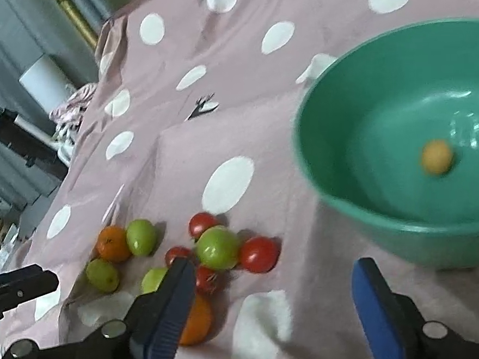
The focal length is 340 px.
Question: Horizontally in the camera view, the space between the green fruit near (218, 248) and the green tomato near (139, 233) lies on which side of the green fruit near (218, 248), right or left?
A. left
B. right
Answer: A.

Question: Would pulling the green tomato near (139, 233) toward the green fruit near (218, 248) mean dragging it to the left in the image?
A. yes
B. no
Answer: B.

